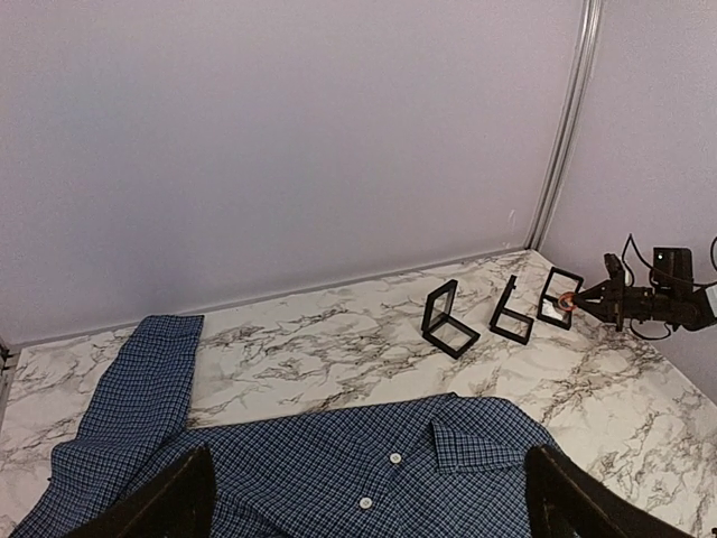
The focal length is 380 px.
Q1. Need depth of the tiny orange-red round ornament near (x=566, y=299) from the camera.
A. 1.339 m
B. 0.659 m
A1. B

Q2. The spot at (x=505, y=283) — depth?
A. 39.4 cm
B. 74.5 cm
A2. B

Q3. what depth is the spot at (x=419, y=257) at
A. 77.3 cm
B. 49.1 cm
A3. A

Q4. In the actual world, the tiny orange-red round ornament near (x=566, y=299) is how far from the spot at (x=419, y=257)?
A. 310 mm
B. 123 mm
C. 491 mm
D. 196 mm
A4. A

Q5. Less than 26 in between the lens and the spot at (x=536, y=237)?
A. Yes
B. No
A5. B

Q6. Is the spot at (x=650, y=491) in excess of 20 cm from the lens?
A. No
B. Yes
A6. B

